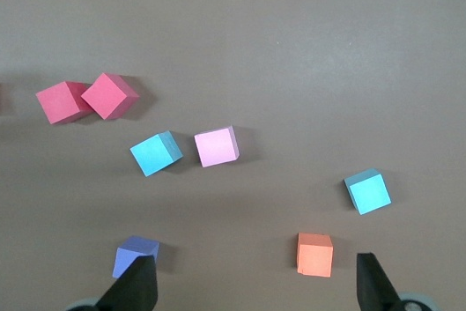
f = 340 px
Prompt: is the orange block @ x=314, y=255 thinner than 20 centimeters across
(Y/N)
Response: Y

